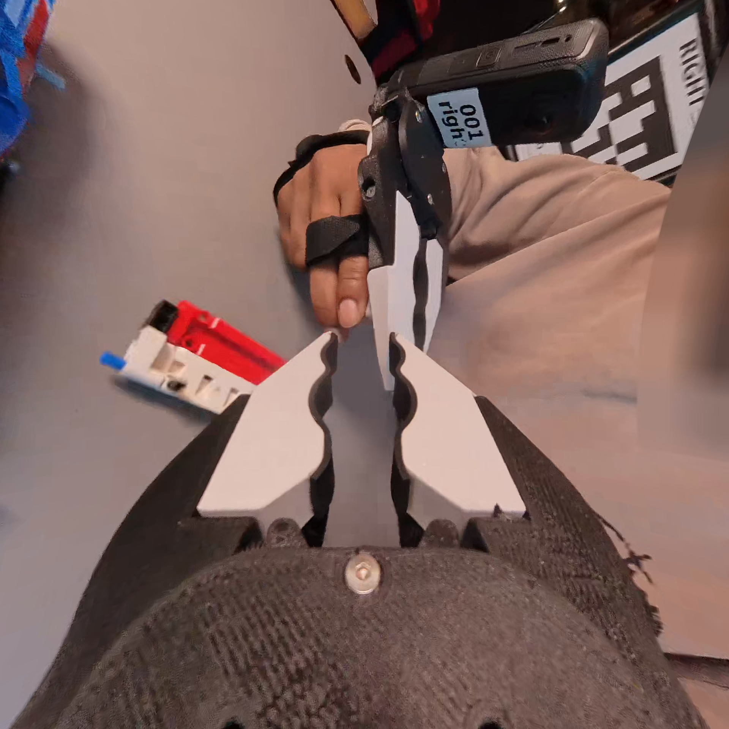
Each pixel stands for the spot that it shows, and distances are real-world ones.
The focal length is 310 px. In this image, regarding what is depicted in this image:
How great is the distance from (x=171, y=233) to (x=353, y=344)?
0.161 metres

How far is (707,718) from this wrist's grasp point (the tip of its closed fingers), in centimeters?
31.6

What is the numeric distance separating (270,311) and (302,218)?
0.066 m

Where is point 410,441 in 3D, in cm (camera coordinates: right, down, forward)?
(1.2, 2.0, 7.9)

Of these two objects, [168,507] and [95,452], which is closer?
[168,507]

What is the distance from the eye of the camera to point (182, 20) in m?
0.207

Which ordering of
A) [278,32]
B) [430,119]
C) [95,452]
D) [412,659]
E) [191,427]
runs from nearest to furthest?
[412,659], [95,452], [191,427], [430,119], [278,32]

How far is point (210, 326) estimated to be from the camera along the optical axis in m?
0.159

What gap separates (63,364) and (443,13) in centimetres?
134.5

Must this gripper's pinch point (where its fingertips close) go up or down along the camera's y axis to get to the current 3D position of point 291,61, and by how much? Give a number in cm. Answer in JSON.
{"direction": "up", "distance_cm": 28.7}

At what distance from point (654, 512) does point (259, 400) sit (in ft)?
0.927

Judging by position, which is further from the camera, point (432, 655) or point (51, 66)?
point (51, 66)

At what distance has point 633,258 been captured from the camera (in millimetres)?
270

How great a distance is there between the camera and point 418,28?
2.525ft

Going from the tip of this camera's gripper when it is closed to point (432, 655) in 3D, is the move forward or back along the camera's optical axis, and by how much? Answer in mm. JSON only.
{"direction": "back", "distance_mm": 111}

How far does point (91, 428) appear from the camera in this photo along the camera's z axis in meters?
0.125

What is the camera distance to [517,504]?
0.065 meters

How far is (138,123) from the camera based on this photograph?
6.61 inches

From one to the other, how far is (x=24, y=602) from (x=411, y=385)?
0.485ft

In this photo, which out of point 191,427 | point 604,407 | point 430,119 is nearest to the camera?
point 191,427

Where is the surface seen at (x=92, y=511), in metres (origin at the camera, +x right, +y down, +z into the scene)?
(-0.107, 0.058, 0.120)

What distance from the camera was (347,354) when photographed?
0.904 feet

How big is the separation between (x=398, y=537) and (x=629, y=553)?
0.170 m

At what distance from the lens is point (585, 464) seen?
0.781ft

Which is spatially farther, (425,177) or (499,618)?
(425,177)

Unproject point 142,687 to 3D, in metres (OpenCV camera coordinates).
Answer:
(-0.028, 0.041, 0.039)

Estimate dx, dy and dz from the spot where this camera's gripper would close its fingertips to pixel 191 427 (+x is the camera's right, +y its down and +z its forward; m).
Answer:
(-0.088, 0.046, 0.003)
